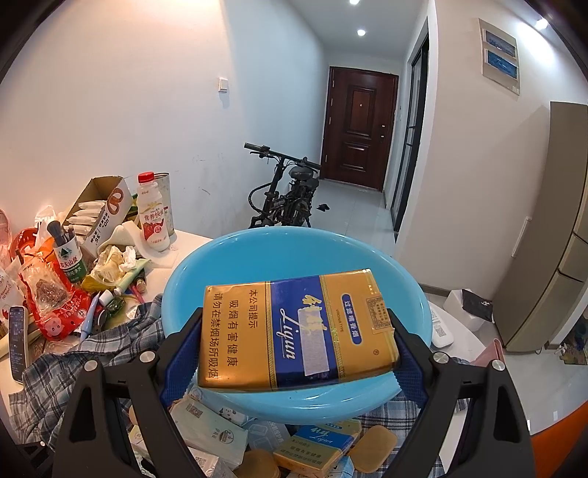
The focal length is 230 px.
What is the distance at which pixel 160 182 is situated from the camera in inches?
17.96

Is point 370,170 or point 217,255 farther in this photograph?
point 370,170

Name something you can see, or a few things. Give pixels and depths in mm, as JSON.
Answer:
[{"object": "blue bowl", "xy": [279, 254], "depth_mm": 368}, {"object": "gold carton", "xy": [294, 331], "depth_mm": 89}]

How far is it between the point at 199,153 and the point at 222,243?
1037 millimetres

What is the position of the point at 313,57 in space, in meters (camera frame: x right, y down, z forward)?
(0.258, -2.509, 2.175)

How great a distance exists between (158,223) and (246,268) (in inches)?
10.84

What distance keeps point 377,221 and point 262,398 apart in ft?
9.03

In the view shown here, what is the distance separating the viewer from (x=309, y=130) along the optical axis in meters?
2.81

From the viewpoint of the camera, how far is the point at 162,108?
0.76 m

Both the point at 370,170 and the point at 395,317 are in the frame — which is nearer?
the point at 395,317

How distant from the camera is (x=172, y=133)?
0.88 m

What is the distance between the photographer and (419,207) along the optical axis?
1265mm

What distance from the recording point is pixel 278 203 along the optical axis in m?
1.55

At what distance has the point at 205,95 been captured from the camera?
3.181 ft

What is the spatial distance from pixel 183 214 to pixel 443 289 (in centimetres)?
185.4

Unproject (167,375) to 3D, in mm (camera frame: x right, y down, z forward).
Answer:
(-45, 45, 61)

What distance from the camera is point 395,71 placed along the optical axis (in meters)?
2.57
